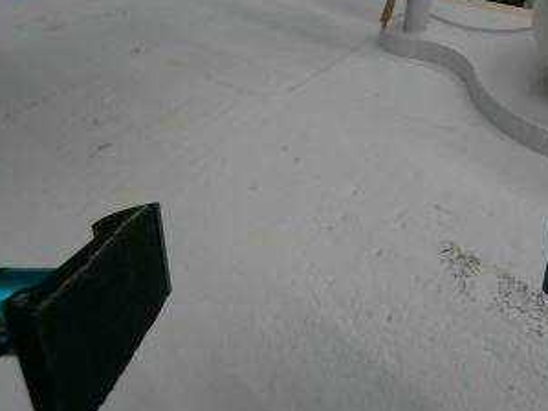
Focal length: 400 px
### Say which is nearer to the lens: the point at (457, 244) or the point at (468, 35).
The point at (457, 244)

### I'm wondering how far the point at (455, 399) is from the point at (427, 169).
About 4.8 in

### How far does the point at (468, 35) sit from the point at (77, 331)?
About 13.2 in

